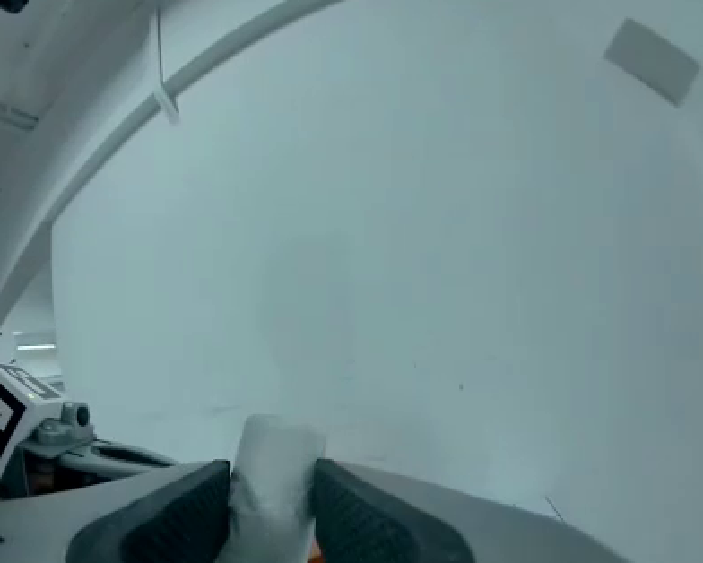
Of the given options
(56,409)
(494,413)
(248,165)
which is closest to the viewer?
(56,409)

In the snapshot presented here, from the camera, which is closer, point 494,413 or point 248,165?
point 494,413

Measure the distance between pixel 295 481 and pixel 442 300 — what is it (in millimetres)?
483

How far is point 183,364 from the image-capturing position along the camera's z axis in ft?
2.03

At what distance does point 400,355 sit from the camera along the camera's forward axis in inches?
20.79

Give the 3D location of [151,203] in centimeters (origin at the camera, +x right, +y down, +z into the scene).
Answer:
(-62.8, -28.5, 72.5)

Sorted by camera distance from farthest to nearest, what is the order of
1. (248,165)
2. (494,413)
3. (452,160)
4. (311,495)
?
(248,165) > (452,160) > (494,413) > (311,495)

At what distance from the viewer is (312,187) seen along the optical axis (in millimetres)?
614

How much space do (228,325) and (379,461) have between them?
46.9 cm

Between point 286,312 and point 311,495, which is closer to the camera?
point 311,495

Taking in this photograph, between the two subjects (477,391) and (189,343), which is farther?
(189,343)

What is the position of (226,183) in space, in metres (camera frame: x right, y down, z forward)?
(-0.317, -0.274, 0.665)

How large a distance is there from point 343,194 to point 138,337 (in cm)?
74.2

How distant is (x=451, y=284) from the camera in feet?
1.75

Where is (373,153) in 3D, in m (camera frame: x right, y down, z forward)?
(0.057, -0.280, 0.598)

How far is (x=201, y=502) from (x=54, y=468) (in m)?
0.15

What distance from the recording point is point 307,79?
0.66 metres

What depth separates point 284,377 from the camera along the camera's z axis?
564 mm

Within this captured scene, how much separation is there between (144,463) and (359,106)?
30.15 inches

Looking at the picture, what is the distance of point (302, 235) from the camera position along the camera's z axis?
0.60 meters

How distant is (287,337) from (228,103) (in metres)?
0.72

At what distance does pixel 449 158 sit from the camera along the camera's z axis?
0.57 metres

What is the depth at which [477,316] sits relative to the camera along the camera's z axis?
0.51 metres
